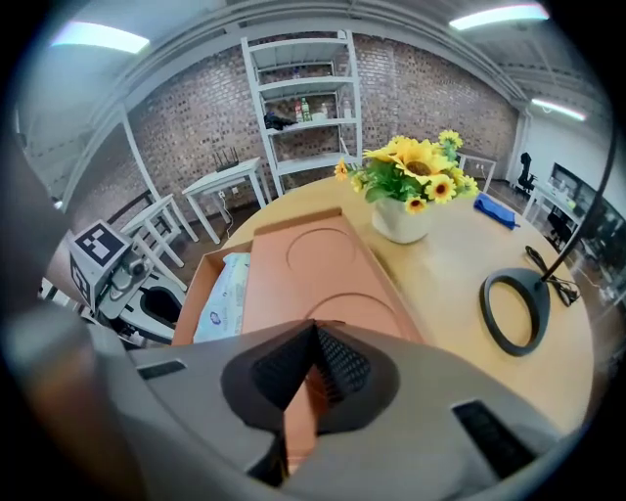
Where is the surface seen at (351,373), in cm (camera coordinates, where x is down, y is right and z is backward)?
(6.5, 2.0, -6.4)

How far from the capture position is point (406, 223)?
0.233 metres

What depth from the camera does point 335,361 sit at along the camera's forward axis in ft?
0.256

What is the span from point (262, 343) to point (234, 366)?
0.88 inches

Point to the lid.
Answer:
[314, 259]

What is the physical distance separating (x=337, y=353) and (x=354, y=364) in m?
0.016

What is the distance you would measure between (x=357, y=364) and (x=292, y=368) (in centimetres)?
4.4

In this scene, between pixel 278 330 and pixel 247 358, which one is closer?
pixel 247 358

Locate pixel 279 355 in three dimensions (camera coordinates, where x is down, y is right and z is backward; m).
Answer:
(0.054, -0.018, -0.066)

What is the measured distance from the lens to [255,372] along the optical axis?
4.9 centimetres

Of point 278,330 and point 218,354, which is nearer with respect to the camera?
point 218,354

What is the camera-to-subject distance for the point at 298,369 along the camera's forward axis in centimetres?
8.6

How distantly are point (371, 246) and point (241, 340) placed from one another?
0.259 m

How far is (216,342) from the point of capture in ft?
0.202

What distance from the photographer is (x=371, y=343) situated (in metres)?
0.069

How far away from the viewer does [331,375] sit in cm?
8.4

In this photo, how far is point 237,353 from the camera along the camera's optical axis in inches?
2.22
